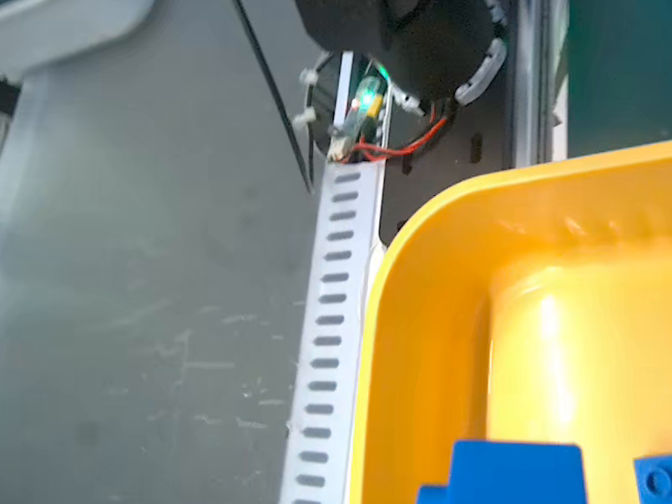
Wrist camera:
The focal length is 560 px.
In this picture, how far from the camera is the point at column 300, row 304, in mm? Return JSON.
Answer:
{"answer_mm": 329}
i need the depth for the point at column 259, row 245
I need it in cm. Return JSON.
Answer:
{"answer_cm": 36.3}
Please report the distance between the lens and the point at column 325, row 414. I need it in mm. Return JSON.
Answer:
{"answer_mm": 297}
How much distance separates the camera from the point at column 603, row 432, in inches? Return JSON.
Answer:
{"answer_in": 8.0}
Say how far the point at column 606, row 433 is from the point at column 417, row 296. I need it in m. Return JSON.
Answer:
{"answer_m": 0.092}
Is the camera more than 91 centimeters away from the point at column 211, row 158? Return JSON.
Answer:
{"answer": false}
